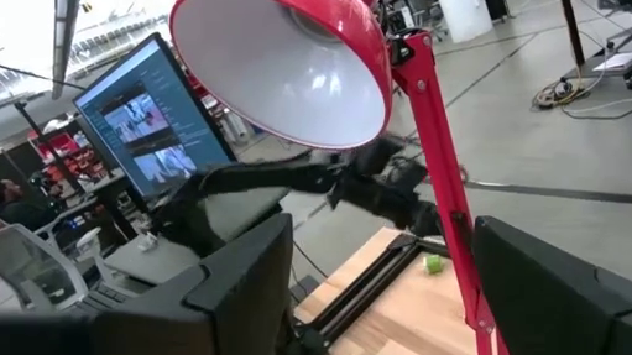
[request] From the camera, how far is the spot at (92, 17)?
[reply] About 4.713 meters
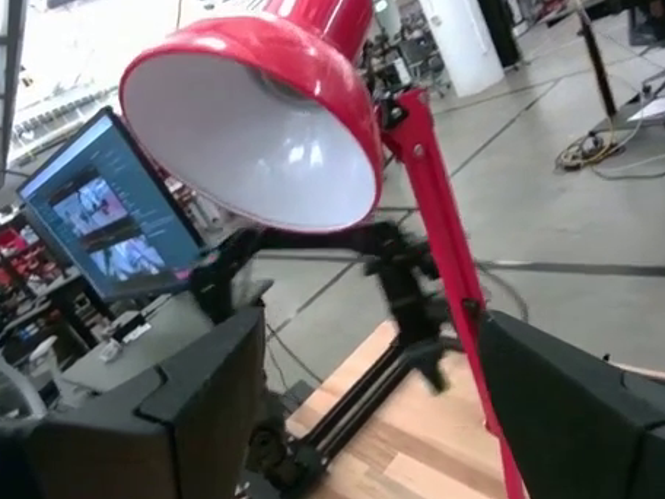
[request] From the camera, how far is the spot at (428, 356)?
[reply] About 0.656 meters
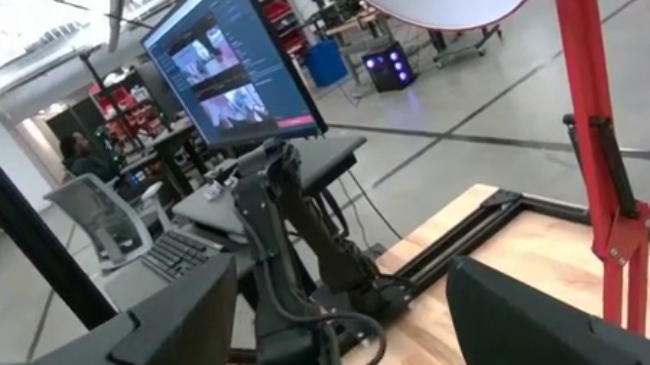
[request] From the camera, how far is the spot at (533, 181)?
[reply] About 2.790 meters
